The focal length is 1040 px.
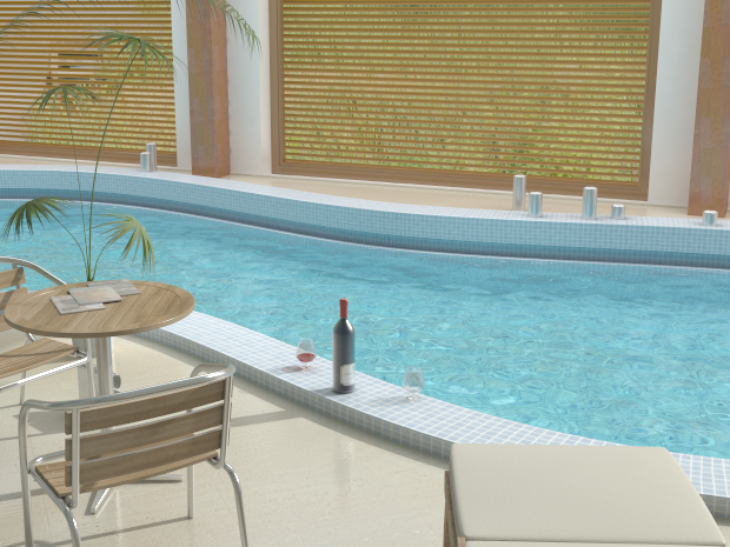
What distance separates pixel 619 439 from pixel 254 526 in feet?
7.08

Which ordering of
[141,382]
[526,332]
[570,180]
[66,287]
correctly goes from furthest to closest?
[570,180] → [526,332] → [141,382] → [66,287]

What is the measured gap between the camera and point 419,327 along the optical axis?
684cm

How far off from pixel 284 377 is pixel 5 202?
7.00 metres

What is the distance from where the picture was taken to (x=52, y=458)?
3467mm

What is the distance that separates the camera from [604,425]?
5304mm

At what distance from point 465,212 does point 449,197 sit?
1.13 metres

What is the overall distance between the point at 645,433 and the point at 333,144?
258 inches

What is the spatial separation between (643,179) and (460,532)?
741 centimetres

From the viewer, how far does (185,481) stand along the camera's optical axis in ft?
13.3

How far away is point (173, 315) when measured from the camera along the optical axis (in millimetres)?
3752

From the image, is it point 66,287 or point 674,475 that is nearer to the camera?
point 674,475

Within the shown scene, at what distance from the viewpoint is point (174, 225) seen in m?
9.89

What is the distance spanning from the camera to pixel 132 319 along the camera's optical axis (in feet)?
12.2

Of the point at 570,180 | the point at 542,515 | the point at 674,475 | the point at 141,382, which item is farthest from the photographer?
the point at 570,180

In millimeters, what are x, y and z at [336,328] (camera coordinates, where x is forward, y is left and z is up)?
(4715, 131, -250)

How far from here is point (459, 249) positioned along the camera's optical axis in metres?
8.84

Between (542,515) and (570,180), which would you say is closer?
(542,515)

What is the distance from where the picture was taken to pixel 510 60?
10.2m

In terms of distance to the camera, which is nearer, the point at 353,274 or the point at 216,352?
the point at 216,352

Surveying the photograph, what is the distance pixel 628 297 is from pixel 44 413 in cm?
442

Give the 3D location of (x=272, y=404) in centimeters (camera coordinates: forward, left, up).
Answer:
(486, 43, -61)

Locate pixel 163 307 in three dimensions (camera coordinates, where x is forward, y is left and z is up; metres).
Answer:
(3.86, 0.75, -0.13)
